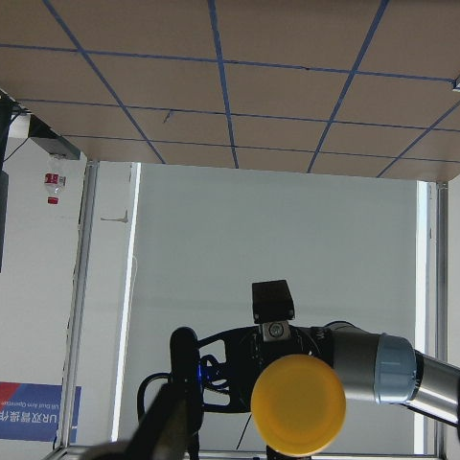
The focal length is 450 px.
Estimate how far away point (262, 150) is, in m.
1.293
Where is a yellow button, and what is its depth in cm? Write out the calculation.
Location: (298, 402)
Edge pixels: (251, 405), (345, 405)
Size in the image = 345 - 251 = 94 px
Actual size: about 3.9 cm
Distance from the camera = focal length * actual size / size in the image = 450 * 3.9 / 94 = 18.7 cm
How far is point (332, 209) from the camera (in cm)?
261.7
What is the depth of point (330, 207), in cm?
261.8
